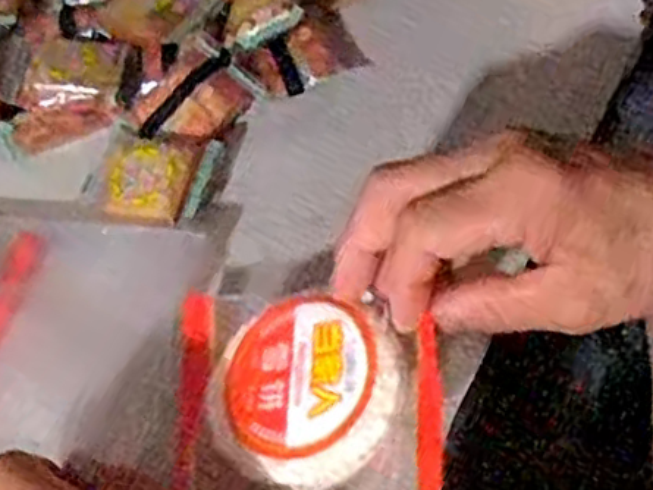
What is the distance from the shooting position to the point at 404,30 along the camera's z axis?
49.3cm

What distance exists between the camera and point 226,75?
0.446m

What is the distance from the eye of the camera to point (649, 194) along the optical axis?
0.292 metres

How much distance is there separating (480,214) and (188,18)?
0.766 ft

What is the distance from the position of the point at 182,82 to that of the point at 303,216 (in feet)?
0.308

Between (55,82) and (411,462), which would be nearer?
(411,462)

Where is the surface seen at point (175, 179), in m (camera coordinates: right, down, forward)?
(-0.070, -0.030, 0.414)

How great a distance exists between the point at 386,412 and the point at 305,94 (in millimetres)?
191

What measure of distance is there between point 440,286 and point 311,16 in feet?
0.690

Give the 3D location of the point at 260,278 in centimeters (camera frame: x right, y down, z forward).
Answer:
(-3.0, 1.5, 40.3)

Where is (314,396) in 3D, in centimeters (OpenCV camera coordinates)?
(-0.4, 5.5, 32.6)

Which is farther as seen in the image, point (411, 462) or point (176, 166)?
point (176, 166)

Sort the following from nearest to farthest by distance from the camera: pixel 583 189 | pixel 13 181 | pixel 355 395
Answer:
pixel 583 189, pixel 355 395, pixel 13 181

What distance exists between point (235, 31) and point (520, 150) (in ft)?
0.715

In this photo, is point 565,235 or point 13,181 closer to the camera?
point 565,235

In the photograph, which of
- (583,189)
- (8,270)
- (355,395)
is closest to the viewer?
(583,189)

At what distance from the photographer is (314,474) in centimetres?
31.4

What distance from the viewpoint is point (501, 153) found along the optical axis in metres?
0.298

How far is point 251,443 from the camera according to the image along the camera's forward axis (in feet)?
1.077

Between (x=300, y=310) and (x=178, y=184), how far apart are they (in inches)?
4.09

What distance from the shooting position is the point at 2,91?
0.447 m

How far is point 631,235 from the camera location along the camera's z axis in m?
0.293

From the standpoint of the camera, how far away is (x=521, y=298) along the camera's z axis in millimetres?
309
